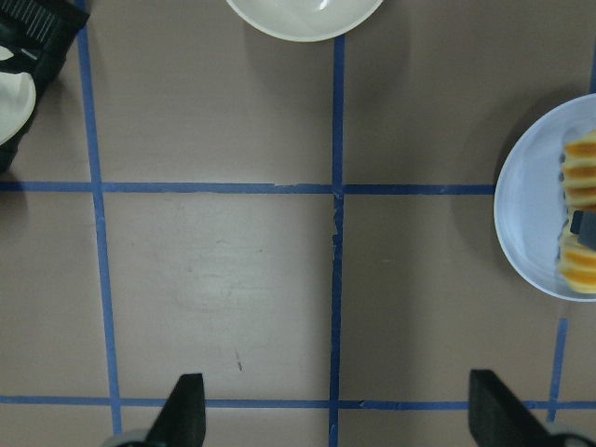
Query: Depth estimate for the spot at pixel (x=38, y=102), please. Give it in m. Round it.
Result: Approx. 0.40 meters
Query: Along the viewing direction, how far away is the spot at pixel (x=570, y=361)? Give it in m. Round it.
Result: Approx. 0.47 meters
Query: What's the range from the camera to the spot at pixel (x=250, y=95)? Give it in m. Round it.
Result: Approx. 0.41 meters
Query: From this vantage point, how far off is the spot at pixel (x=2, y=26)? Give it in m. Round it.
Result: Approx. 0.38 meters
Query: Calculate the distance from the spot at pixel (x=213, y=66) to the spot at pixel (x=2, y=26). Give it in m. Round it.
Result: Approx. 0.19 meters
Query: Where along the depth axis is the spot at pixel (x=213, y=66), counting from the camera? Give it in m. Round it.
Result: Approx. 0.41 meters
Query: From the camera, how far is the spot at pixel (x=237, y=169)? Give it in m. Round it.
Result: Approx. 0.43 meters
